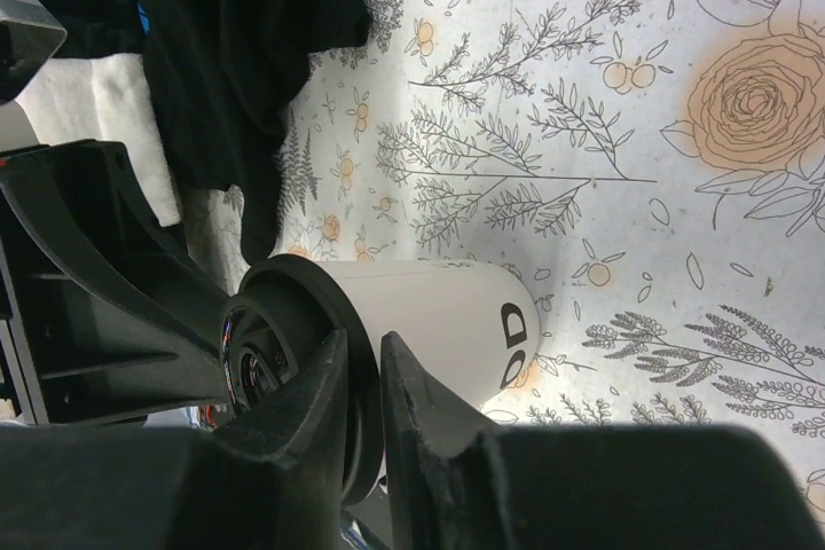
the black garment @ (229,46) depth ... 309 mm
L/R of the black garment @ (229,46) w.r.t. gripper ... Left
